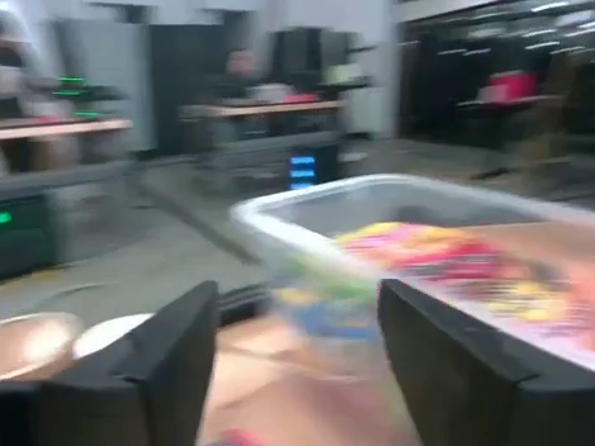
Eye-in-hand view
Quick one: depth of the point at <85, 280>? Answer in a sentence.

The estimated depth of the point at <85, 280> from the camera is 2.34 m.

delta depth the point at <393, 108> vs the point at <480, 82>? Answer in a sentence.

The range offset of the point at <393, 108> beyond the point at <480, 82> is 0.88 m.

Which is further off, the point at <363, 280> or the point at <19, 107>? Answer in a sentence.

Out of the point at <363, 280> and the point at <19, 107>, the one further from the camera is the point at <19, 107>.

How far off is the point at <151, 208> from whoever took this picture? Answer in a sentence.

The camera is separated from the point at <151, 208> by 3.62 m.

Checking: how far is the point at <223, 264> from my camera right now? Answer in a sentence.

The point at <223, 264> lies at roughly 2.56 m from the camera.

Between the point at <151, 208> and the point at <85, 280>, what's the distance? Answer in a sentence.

The straight-line distance between the point at <151, 208> and the point at <85, 280> is 1.37 m.

